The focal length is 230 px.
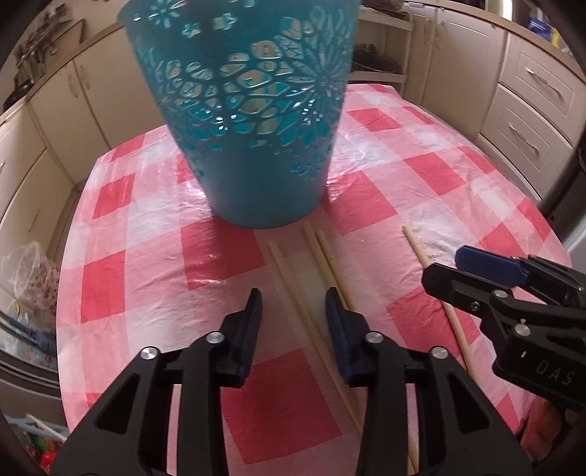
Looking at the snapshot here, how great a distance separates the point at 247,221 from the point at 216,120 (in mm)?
79

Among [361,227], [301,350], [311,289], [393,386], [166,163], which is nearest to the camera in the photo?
[393,386]

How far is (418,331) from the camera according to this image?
0.366 feet

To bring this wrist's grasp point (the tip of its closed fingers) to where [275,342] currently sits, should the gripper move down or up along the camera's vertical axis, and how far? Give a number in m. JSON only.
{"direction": "down", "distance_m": 0.023}

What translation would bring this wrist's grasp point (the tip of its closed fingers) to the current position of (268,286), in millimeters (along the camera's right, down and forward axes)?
(-14, -5, 5)

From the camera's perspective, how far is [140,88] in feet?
2.19

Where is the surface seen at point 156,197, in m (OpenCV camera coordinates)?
(-0.128, -0.039, 0.185)

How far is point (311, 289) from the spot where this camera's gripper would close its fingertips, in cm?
1.3

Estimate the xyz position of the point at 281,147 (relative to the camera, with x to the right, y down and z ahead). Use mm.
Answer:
(-5, -44, 104)

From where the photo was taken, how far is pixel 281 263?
0.14m

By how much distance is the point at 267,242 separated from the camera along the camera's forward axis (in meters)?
0.15

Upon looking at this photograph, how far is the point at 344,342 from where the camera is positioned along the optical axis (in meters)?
0.08

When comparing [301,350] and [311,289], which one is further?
[311,289]

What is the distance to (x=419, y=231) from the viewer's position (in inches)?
6.03

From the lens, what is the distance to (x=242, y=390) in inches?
3.88

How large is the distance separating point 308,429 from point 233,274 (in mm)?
104

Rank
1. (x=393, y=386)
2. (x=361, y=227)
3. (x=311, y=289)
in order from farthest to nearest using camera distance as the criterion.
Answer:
(x=361, y=227) > (x=311, y=289) > (x=393, y=386)

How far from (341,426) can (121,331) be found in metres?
0.15

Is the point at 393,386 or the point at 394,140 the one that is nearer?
the point at 393,386

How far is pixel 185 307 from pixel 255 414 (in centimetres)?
7.7

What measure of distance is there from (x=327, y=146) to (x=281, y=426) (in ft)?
0.52

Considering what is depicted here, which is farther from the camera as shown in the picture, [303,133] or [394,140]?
[394,140]

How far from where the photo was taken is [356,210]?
0.17m

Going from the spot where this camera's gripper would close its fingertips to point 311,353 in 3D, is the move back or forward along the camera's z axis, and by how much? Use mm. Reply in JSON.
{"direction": "back", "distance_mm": 20}

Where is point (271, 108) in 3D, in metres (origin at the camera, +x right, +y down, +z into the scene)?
(-0.008, -0.054, 0.084)

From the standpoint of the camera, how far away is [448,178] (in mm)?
187

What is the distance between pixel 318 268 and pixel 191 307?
84 mm
